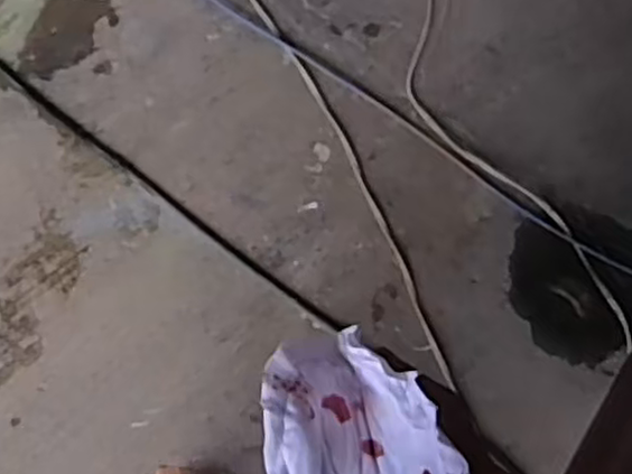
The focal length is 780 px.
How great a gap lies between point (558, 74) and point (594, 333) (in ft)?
1.99

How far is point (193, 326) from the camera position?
61.86 inches

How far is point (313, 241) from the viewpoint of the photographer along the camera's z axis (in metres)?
1.68

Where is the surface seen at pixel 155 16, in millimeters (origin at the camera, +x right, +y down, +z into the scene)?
(-368, -496, 1816)

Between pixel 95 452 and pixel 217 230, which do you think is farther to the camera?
pixel 217 230

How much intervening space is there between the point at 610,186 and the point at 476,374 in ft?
1.74

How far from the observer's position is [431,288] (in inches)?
67.57

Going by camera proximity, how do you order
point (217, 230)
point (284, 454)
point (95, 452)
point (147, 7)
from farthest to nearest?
1. point (147, 7)
2. point (217, 230)
3. point (95, 452)
4. point (284, 454)

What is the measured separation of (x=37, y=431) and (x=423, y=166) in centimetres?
99.0

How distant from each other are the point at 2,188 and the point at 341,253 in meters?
0.73

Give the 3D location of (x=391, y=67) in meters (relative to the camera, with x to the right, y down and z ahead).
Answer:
(0.170, -0.383, 1.856)

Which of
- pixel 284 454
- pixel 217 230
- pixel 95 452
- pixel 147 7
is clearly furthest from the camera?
pixel 147 7

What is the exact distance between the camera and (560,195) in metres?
1.80

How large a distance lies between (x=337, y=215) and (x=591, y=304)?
57.4 cm

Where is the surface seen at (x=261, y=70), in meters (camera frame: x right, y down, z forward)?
(-0.125, -0.370, 1.799)

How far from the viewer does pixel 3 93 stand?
1707mm

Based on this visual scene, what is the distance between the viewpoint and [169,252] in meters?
1.61

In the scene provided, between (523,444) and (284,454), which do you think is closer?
(284,454)

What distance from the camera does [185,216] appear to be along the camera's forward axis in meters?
1.64

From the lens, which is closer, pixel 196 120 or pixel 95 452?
pixel 95 452

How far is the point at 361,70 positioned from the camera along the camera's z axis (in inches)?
72.80

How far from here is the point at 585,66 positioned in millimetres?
1869

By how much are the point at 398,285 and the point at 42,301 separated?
73.4 cm
